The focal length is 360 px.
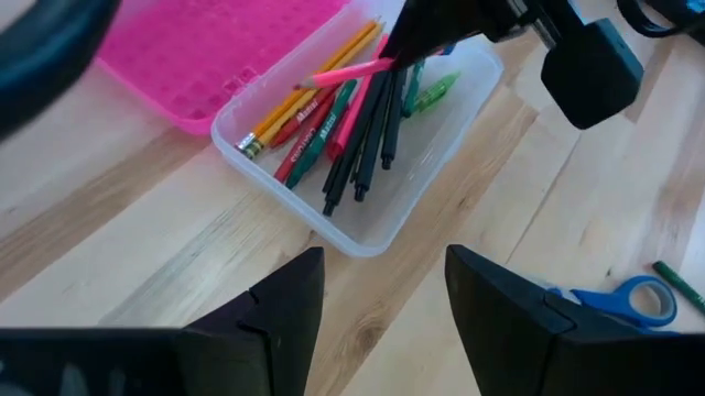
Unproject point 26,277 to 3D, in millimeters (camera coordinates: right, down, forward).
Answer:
(-181, 42, 195)

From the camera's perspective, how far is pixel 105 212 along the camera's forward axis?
8.53 inches

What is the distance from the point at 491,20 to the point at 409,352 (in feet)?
0.642

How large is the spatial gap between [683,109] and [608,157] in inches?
6.02

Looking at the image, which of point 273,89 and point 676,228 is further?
point 676,228

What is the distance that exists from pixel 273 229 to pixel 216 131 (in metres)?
0.072

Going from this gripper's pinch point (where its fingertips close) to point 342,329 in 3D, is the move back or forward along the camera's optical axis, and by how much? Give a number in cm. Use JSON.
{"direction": "forward", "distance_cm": 11.5}

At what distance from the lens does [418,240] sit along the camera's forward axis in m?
0.260

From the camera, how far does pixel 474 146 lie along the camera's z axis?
30.5 centimetres

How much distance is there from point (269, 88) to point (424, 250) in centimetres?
15.8

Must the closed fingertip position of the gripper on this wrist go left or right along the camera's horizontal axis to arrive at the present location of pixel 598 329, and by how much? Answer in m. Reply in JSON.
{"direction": "right", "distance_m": 0.030}

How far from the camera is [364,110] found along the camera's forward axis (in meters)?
0.268

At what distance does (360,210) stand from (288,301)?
186 mm

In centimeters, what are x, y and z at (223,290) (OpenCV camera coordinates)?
(-8.0, 5.4, 21.7)

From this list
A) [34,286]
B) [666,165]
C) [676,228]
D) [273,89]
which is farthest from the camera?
[666,165]

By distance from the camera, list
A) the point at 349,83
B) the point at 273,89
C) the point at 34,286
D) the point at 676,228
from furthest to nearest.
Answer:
the point at 676,228, the point at 349,83, the point at 273,89, the point at 34,286

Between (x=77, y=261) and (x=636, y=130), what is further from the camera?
(x=636, y=130)

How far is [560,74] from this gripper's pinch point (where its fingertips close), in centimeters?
11.9

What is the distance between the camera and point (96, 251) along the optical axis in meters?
0.208

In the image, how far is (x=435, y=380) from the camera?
227mm

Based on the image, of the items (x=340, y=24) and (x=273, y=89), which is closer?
(x=273, y=89)

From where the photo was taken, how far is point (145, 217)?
0.726 feet

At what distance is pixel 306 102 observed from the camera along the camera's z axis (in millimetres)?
266

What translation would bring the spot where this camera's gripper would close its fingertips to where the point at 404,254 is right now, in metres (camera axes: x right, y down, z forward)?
(0.025, 0.018, 0.144)

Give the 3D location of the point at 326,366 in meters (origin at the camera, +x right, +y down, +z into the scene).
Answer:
(-0.017, 0.100, 0.215)

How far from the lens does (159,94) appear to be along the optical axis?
25.0 cm

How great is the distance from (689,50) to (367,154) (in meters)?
0.483
